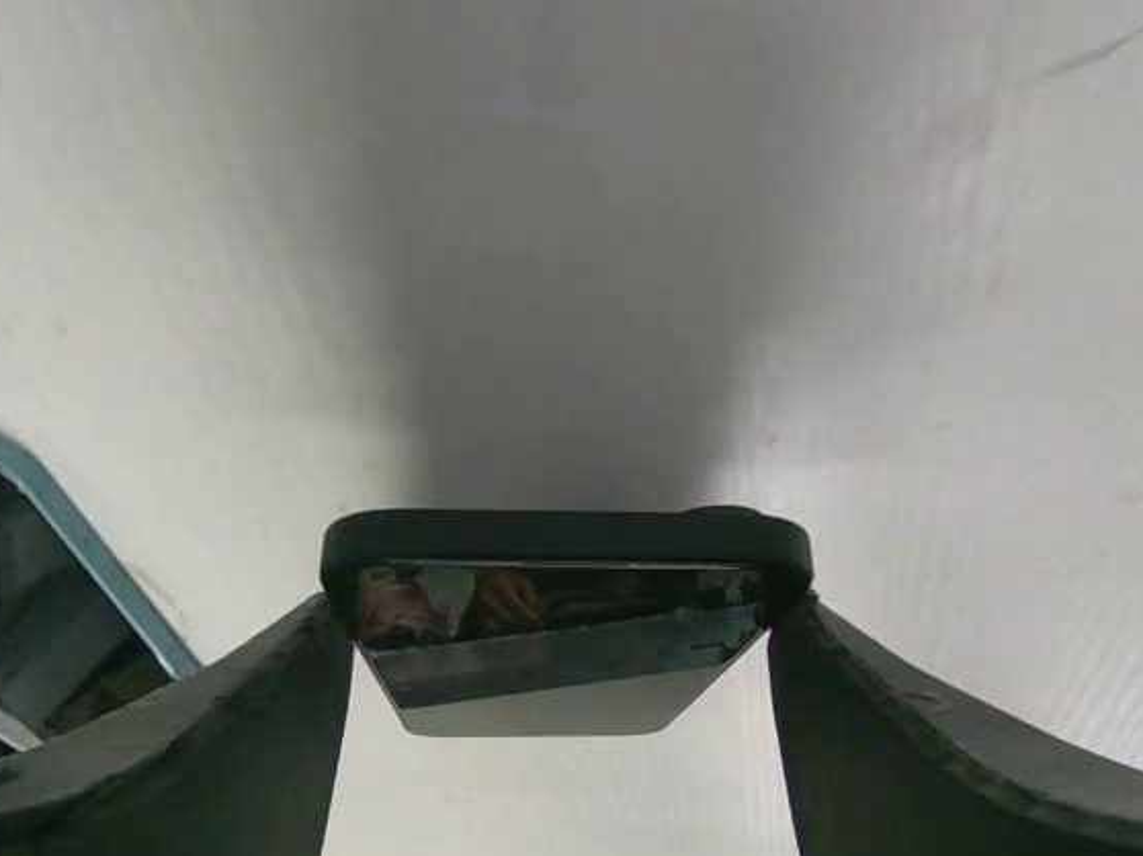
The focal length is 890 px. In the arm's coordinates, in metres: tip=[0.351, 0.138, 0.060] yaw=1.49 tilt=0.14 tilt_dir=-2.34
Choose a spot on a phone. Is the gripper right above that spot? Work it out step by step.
Phone: at (541, 623)
Spot straight below the gripper: (569, 605)
Offset right in the picture ≈ -0.004 m
Offset up in the picture ≈ 0.002 m
Picture right, in the arm's axes = (cos(yaw), sin(yaw)) = (cos(1.49), sin(1.49)) = (0.081, 0.997)
Picture up, in the arm's axes = (-sin(yaw), cos(yaw)) = (-0.997, 0.081)
Move = offset right × picture right + offset up × picture up = -0.004 × (0.081, 0.997) + 0.002 × (-0.997, 0.081) = (-0.002, -0.004) m
Target = tip + move = (0.351, 0.138) + (-0.002, -0.004) = (0.349, 0.134) m
Distance to move = √((-0.002)² + (-0.004)²) = 0.004 m
Lined up (within 0.02 m)? 0.004 < 0.02, so yes
